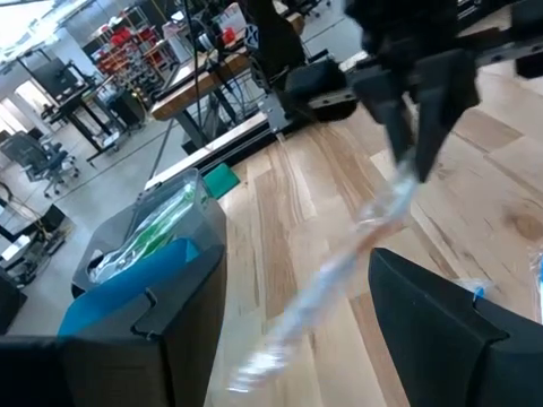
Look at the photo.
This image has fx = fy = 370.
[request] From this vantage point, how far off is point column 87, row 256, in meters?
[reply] 0.546 m.
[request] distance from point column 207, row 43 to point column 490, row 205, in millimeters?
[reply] 1383 mm.
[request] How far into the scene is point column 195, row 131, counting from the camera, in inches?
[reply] 69.8 in.
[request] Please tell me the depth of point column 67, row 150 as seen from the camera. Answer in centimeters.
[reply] 501.6 cm.
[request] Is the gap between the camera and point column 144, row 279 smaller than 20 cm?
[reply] No.
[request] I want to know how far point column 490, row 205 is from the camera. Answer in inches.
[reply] 12.7 in.
